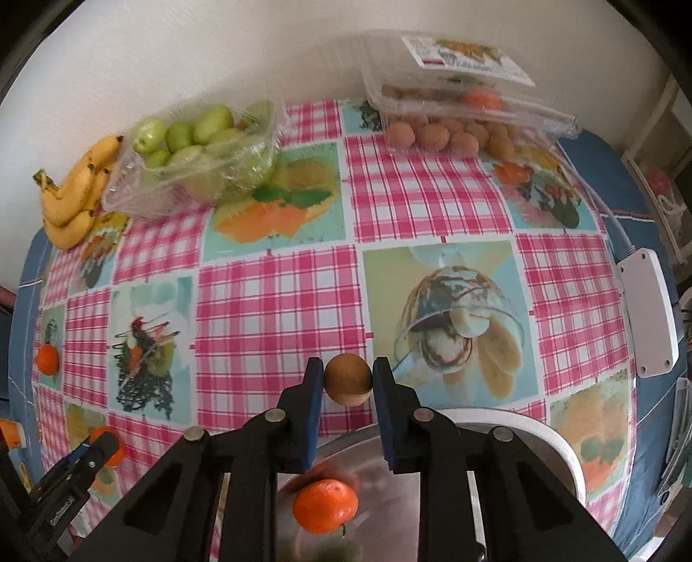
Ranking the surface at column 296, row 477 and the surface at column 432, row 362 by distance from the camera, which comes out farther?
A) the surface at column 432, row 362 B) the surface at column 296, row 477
A

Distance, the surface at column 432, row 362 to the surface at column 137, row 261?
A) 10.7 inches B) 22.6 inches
A

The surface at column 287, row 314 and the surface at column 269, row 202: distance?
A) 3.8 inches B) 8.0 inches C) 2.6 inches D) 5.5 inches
A

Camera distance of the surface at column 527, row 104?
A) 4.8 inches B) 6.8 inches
A

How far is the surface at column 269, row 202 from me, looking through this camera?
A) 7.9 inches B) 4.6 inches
A

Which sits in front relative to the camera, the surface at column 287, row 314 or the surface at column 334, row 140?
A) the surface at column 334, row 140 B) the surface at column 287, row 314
B

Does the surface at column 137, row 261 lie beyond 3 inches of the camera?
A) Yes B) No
A

